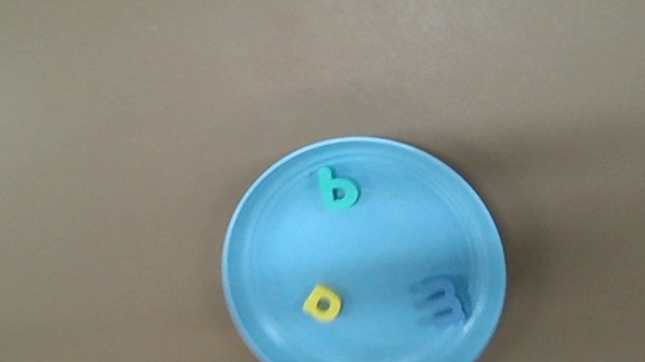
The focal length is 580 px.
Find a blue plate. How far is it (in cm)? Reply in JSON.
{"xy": [367, 219], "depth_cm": 40.6}
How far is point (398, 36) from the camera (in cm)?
38.1
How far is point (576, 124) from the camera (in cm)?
37.5
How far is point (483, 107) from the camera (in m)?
0.382
